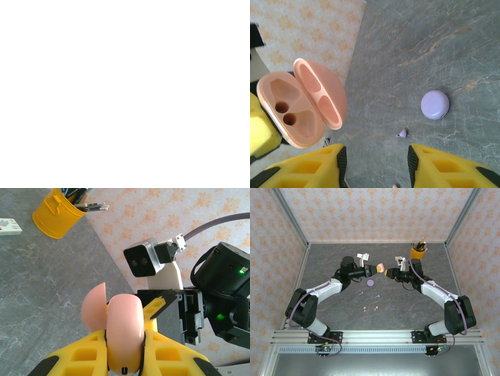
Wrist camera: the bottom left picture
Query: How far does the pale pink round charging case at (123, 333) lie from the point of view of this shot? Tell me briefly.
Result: Looks like 73 mm.
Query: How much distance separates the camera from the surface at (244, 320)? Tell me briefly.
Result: Close to 215 mm.
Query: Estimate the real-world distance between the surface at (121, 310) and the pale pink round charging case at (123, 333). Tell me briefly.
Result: ~12 mm
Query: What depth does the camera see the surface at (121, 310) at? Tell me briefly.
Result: Around 78 mm.
